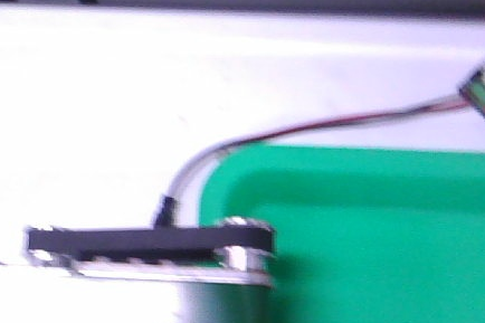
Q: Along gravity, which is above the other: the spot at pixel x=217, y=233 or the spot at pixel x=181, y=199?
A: The spot at pixel x=217, y=233 is higher.
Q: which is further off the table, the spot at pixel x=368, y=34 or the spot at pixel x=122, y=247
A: It's the spot at pixel x=122, y=247.
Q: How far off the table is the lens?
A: The camera is at 0.293 m.
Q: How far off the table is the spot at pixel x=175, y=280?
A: It's 0.071 m up.
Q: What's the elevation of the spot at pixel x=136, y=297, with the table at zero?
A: It's 0.072 m up.
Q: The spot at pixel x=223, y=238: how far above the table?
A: It's 0.070 m up.
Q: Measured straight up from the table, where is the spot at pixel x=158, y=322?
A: It's 0.071 m up.
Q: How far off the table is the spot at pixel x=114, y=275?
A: Its height is 0.073 m.
